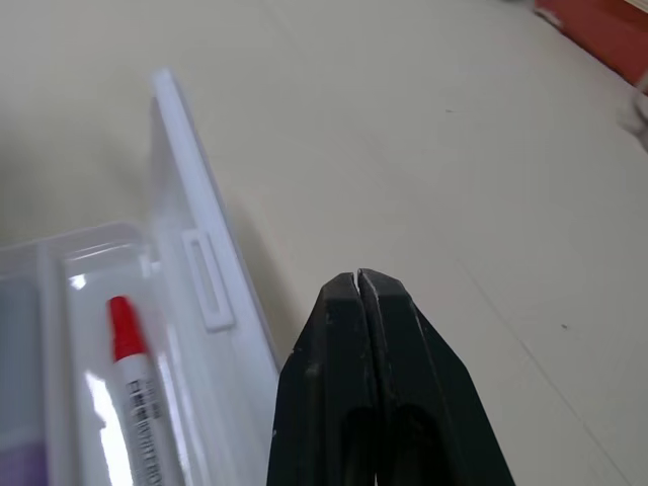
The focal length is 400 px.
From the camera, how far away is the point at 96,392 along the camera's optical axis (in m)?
0.168

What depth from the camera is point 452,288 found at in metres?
0.227

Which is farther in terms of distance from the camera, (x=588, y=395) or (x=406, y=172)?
(x=406, y=172)

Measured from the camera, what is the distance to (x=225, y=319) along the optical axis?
0.120m

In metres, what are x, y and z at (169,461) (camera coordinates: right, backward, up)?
(-0.059, -0.158, -0.087)

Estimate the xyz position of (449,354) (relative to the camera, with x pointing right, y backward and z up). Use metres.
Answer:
(0.022, -0.068, -0.019)

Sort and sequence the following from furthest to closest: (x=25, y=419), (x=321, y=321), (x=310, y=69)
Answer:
(x=310, y=69) > (x=25, y=419) > (x=321, y=321)

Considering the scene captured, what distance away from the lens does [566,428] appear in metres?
0.189

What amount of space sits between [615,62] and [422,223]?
12.73 inches

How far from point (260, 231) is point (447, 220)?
118 mm

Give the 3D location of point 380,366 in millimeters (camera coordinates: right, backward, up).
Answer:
(10, -64, -20)

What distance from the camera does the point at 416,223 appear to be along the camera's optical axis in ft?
0.819

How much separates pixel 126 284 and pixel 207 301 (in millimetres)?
93

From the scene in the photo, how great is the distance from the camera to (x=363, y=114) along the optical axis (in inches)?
12.10

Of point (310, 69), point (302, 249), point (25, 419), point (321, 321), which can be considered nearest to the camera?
point (321, 321)

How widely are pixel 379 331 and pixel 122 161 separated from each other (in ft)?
0.750

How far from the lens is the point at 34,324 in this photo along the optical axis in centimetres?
18.0

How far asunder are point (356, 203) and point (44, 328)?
0.178m

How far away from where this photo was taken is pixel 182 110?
167 mm

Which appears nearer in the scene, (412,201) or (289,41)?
(412,201)

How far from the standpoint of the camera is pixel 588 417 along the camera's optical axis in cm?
19.4

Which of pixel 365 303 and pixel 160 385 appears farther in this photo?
pixel 160 385

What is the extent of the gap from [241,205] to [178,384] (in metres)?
0.107
